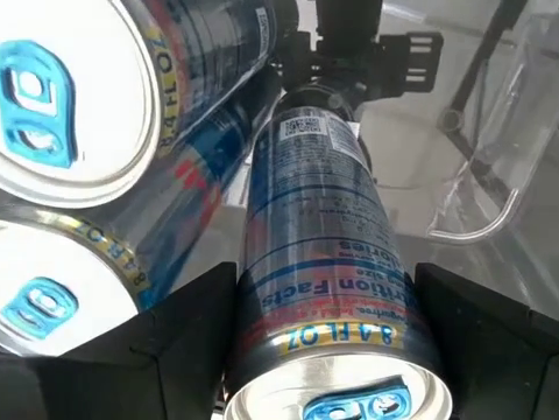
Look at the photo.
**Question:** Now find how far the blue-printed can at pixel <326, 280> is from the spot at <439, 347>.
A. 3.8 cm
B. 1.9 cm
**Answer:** A. 3.8 cm

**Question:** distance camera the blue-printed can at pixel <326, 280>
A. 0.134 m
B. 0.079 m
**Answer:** B. 0.079 m

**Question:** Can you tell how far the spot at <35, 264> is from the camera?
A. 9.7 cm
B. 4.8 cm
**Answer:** A. 9.7 cm

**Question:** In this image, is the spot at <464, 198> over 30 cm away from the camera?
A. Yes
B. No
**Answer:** B. No

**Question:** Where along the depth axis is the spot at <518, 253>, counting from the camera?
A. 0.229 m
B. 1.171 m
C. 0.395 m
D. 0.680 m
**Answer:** A. 0.229 m

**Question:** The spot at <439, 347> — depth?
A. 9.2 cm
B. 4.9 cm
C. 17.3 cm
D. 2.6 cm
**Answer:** A. 9.2 cm

